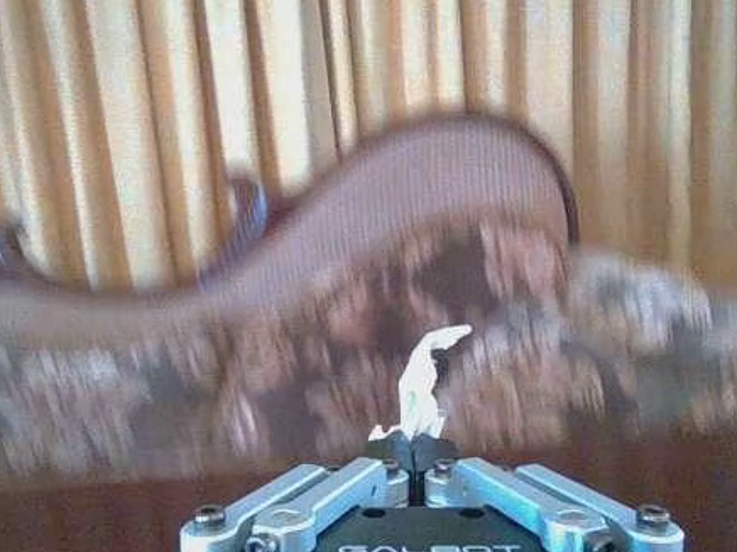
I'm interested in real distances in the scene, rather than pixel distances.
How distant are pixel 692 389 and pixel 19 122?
77.77 inches

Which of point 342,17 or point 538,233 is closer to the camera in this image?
point 538,233

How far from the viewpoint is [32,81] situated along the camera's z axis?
199.2 cm

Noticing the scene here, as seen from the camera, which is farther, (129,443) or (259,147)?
(259,147)

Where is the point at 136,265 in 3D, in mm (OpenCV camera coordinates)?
(-740, -32, 2113)

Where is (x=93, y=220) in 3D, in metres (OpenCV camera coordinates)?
(-0.859, -0.174, 2.079)

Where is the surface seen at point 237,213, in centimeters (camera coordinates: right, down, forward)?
(-31.3, -14.9, 159.5)

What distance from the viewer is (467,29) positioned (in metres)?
2.05

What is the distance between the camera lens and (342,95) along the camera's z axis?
205.4 centimetres

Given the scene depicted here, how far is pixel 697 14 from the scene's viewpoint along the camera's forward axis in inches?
80.94

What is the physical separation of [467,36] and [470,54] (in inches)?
2.21

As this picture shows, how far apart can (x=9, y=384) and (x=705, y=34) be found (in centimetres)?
218.0

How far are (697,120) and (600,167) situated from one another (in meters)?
0.34

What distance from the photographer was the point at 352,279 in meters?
1.36

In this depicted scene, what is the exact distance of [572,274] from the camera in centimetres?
137.5

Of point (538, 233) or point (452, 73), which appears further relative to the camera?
point (452, 73)

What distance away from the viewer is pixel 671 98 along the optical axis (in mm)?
2078

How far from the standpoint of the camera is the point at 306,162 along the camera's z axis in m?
2.03

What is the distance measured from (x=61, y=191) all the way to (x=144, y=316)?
0.76 metres

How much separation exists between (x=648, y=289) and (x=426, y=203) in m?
0.53

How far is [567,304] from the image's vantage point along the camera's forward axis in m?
1.27
